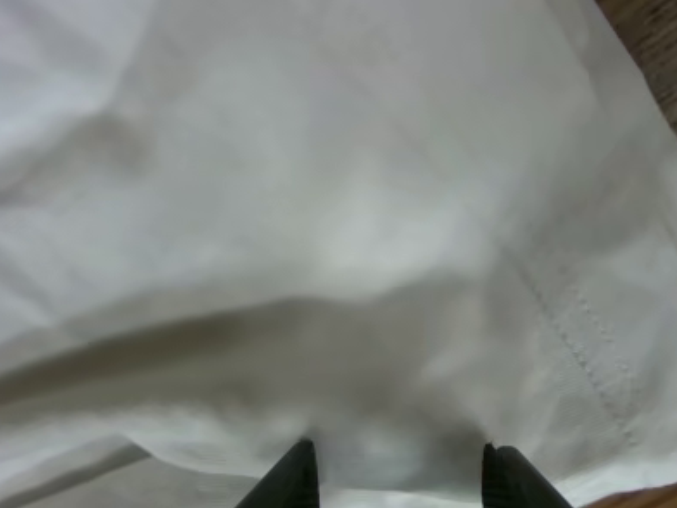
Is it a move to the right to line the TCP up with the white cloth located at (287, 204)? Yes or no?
no

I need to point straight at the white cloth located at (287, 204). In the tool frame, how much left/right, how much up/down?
Shift 0.022 metres to the left and 0.041 metres up.

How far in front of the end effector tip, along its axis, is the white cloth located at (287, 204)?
Estimated 0.019 metres.

